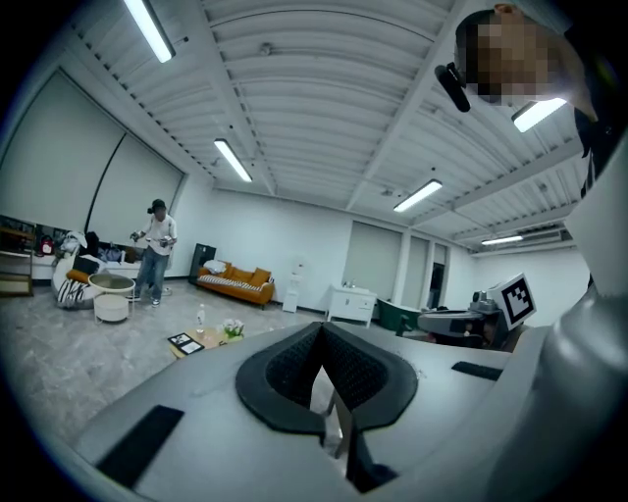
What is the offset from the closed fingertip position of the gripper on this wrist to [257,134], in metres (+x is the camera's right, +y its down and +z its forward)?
(-0.919, -1.817, 1.720)

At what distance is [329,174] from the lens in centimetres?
261.9

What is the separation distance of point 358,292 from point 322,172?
2.588 m

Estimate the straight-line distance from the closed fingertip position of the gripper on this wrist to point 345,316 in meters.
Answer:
3.328

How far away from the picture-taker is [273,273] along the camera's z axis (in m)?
3.535

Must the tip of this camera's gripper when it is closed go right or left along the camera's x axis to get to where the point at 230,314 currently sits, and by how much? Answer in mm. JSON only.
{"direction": "left", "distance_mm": 1525}

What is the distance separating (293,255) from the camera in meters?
3.608

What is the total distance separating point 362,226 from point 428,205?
1.680 metres

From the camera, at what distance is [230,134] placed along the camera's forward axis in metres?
1.829

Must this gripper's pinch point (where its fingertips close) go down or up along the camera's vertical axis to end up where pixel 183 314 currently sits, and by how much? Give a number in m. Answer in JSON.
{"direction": "down", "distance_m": 0.900}

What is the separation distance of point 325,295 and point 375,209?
2.538m

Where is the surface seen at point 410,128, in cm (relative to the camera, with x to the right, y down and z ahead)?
(106.9, -140.3, 125.3)

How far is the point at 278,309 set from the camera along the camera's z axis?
3.168m

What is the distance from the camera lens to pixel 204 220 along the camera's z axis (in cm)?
354.6

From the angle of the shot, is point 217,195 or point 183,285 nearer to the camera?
point 183,285

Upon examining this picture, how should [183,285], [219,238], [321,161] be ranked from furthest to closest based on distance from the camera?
1. [219,238]
2. [183,285]
3. [321,161]

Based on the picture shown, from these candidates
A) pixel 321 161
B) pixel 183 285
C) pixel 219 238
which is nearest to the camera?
pixel 321 161

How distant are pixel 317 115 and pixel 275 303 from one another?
3.713m

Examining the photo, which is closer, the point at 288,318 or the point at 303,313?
the point at 288,318

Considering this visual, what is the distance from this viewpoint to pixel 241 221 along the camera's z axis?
3.630m

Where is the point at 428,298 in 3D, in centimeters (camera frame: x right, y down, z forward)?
(333.1, 145.0, 375.9)

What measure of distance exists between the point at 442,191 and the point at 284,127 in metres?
2.829

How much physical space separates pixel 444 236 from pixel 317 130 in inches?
176.55

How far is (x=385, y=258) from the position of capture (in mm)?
3796

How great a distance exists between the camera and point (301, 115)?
4.699ft

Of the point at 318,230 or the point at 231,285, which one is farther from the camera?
the point at 318,230

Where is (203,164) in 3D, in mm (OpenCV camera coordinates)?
(-2729, -2075, 2745)
